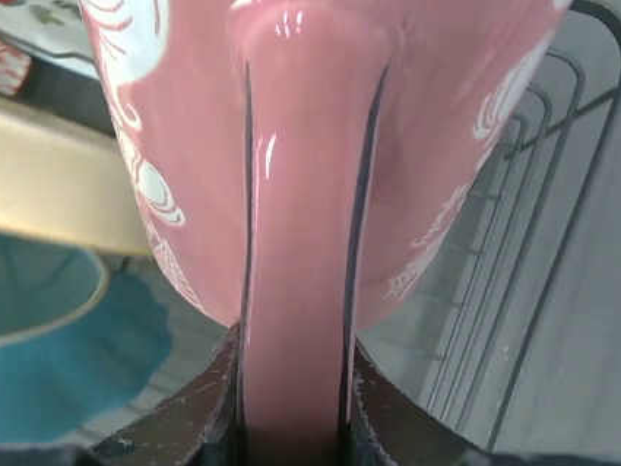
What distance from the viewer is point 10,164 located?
0.180 metres

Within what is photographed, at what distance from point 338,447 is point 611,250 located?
292 millimetres

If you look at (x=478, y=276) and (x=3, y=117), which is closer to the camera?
(x=3, y=117)

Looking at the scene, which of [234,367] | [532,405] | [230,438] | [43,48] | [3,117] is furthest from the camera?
[43,48]

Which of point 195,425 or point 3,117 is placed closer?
point 195,425

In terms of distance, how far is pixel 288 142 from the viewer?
0.090 metres

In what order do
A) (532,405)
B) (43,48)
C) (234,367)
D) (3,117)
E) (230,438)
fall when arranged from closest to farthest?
(230,438)
(234,367)
(3,117)
(532,405)
(43,48)

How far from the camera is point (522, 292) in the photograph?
32.1 centimetres

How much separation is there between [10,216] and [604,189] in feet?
0.963

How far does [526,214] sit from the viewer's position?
324 mm

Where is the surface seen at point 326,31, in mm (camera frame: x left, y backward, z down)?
(-2, -88, -30)

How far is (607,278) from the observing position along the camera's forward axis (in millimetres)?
315

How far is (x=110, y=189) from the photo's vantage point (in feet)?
0.637

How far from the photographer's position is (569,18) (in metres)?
0.328

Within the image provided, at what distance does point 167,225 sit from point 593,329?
267 millimetres

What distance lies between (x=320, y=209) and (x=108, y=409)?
0.555 ft

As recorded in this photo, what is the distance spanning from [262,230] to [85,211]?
11.9 cm

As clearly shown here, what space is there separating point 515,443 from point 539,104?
192 mm

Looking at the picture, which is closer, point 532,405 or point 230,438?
point 230,438

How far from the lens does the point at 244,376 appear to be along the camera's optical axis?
9.3 centimetres

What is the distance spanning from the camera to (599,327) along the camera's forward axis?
0.314 meters

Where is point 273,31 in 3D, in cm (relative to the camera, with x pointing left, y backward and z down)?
(0.6, -8.8, -3.1)

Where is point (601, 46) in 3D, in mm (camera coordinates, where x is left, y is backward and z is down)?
(-163, -324, -105)
